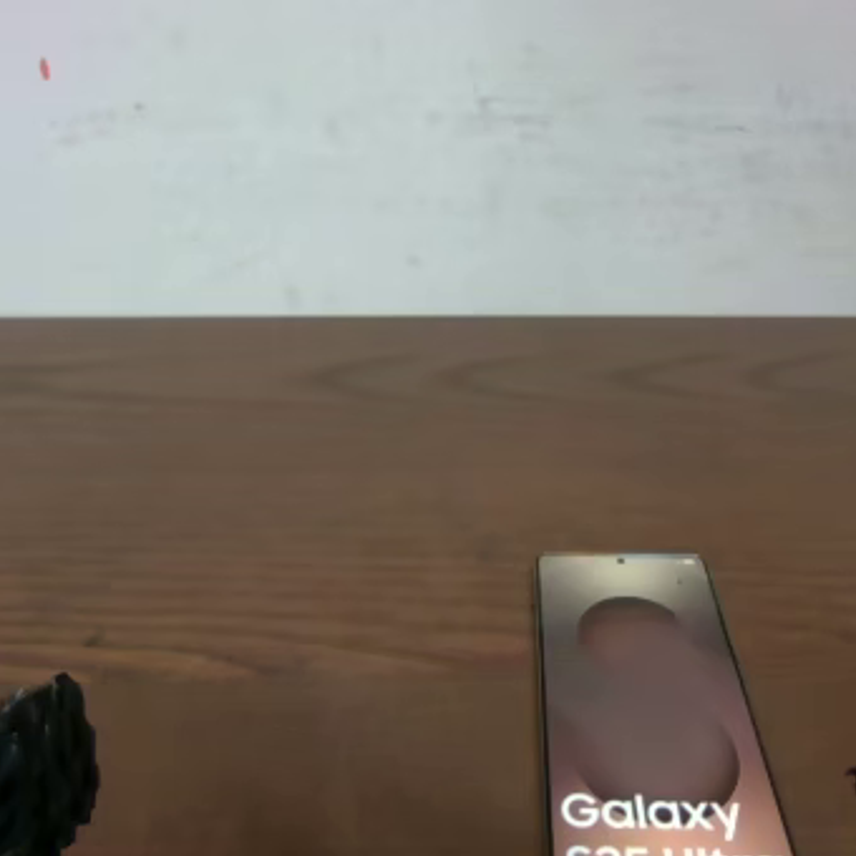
From the hand camera's perspective, the phone located at 665,827 is offset from the gripper centerline by 15cm down.
The arm's lateral step to align the jaws with the phone located at 665,827 is 6cm right.
Counting only the direction the gripper points, the phone located at 665,827 is ahead of the jaw tips by 11cm.
